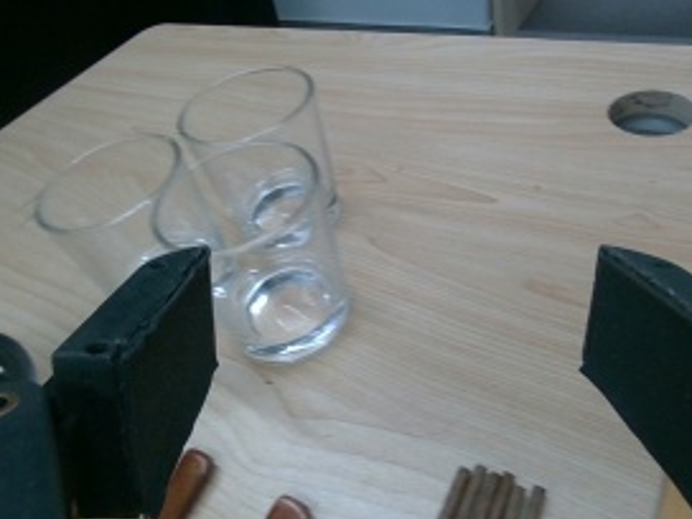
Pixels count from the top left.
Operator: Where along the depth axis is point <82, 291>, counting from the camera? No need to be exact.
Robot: Around 34 cm.
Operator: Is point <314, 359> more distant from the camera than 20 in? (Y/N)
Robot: N.
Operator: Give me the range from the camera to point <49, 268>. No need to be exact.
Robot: Around 36 cm.
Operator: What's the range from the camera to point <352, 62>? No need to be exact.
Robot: Around 47 cm.
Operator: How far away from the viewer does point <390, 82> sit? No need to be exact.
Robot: Around 43 cm.
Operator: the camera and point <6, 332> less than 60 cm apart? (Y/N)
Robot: Y.
